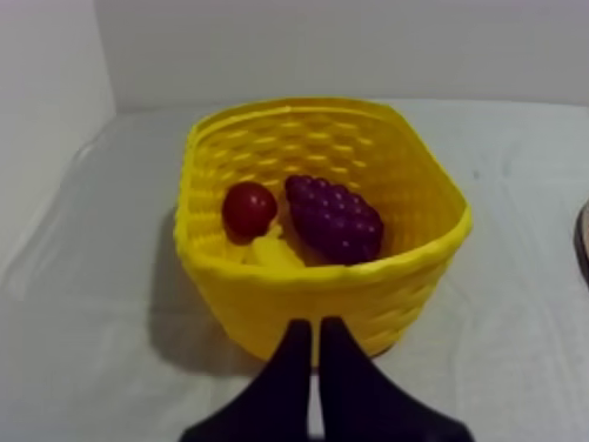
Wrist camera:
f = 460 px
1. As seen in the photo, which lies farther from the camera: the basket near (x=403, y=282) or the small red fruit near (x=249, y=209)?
small red fruit
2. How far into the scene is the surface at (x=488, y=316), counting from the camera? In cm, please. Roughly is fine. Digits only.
34
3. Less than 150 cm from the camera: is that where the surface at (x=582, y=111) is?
yes
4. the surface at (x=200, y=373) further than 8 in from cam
yes
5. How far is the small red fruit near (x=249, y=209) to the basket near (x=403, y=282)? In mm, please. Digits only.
194
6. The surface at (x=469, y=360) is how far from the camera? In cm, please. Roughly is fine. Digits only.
31
